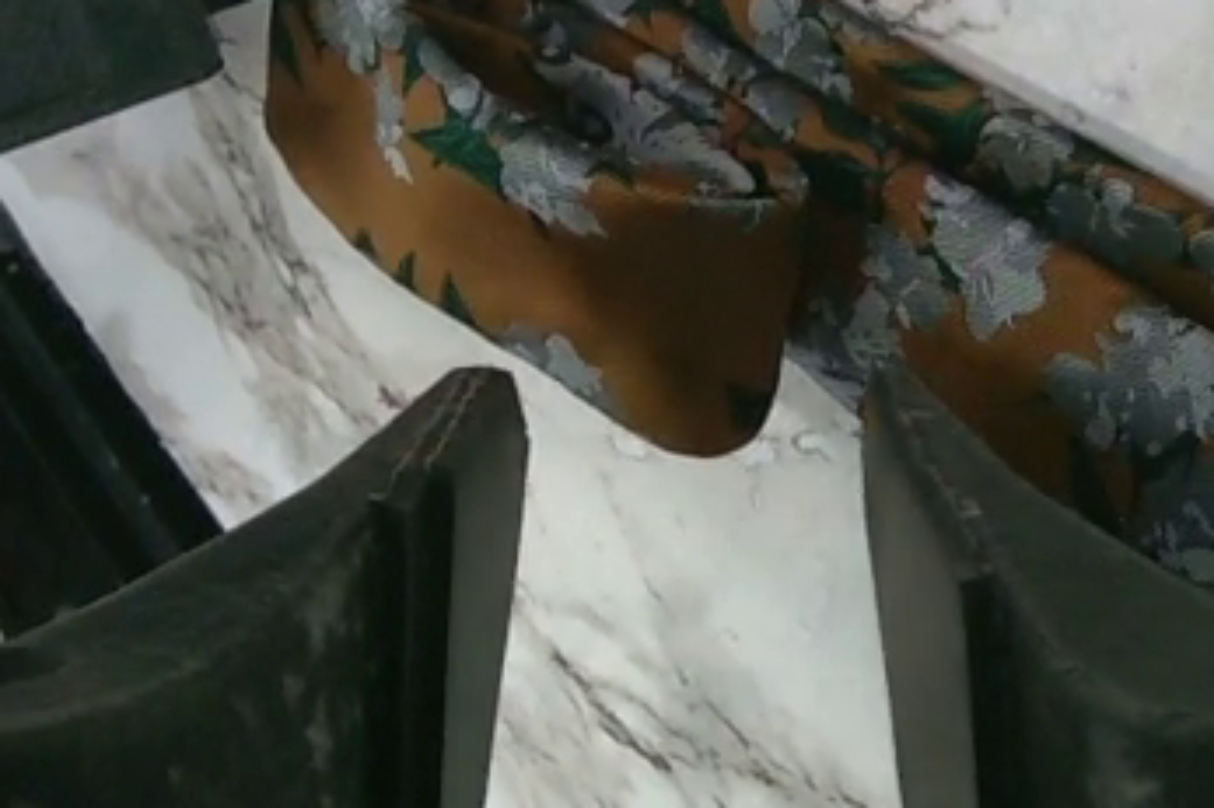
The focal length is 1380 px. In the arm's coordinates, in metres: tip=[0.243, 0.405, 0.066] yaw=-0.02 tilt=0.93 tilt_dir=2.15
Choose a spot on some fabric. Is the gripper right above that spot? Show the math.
Fabric: pixel (886, 229)
Going straight down, the gripper lands at: (866, 338)
Gap right in the image ≈ 0.004 m
Gap up in the image ≈ 0.014 m
Image right, in the arm's axes = (cos(yaw), sin(yaw)) = (cos(-0.02), sin(-0.02)) = (1.000, -0.020)
Image up, in the arm's axes = (-sin(yaw), cos(yaw)) = (0.020, 1.000)
Move = gap right × image right + gap up × image up = 0.004 × (1.000, -0.020) + 0.014 × (0.020, 1.000) = (0.004, 0.014) m
Goal = tip + move = (0.243, 0.405) + (0.004, 0.014) = (0.247, 0.419) m
Length of the move = √(0.004² + 0.014²) = 0.015 m
Lined up (within 0.02 m)? 0.015 < 0.02, so yes
